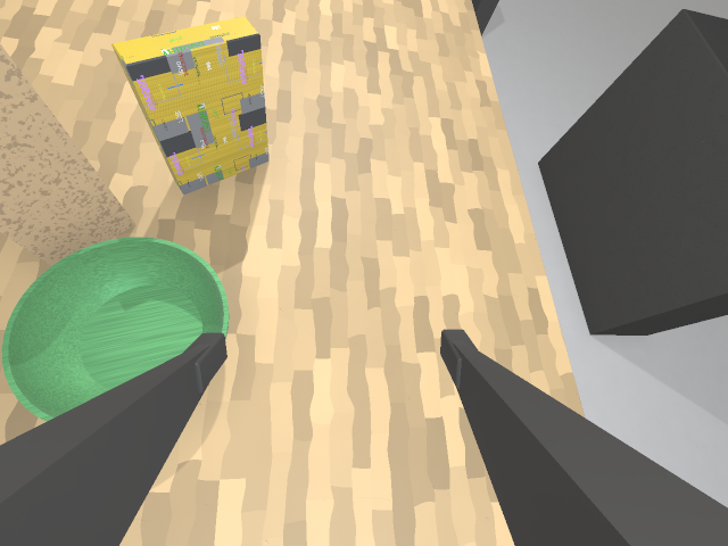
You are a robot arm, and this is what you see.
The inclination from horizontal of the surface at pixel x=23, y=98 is 90°.
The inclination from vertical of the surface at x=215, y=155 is 0°.
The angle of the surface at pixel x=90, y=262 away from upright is 19°.
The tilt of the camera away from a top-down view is 26°.
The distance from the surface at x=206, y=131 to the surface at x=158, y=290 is 126 mm.
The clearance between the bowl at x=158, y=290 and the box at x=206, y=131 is 64 mm.
